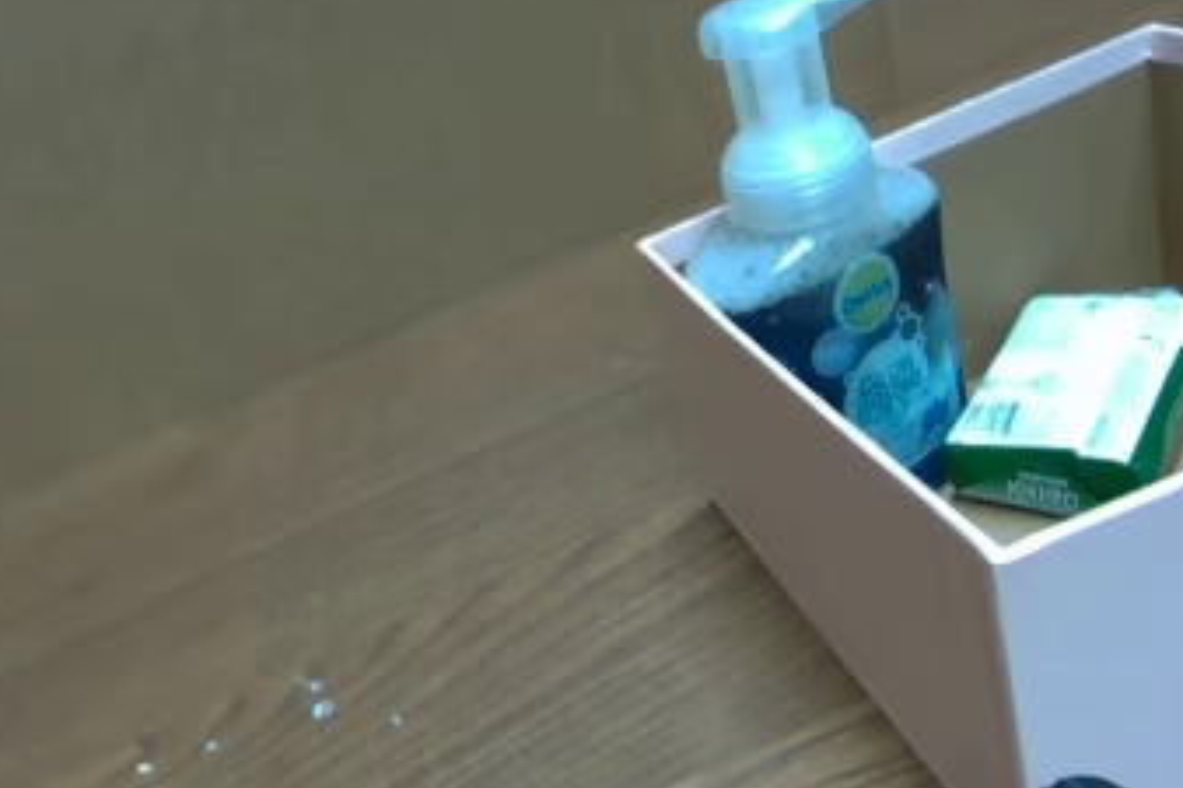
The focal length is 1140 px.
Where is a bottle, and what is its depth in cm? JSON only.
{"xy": [817, 264], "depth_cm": 31.7}
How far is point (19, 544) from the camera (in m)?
0.56
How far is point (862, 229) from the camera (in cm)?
31.8
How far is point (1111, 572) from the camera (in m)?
0.20
